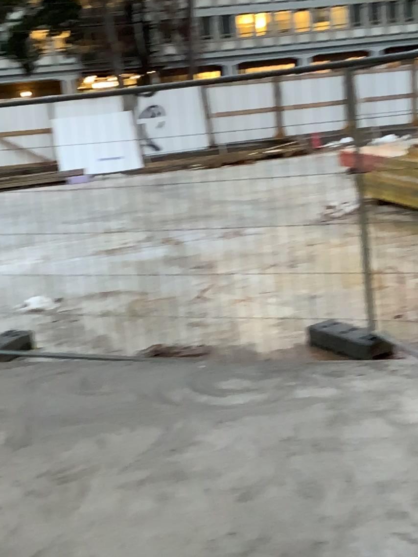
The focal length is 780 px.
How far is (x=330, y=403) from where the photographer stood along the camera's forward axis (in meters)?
3.90

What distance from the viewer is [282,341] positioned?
483cm

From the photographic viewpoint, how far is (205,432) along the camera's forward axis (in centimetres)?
374

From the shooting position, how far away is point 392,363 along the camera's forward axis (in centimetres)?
442

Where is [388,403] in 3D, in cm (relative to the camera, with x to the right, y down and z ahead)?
(87, 61, 378)

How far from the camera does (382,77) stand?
173 inches

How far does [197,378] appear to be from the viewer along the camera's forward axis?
4614 millimetres

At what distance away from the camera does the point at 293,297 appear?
4.87 meters

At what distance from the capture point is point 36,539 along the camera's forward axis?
9.59ft

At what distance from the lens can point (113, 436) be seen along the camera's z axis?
3.85 meters
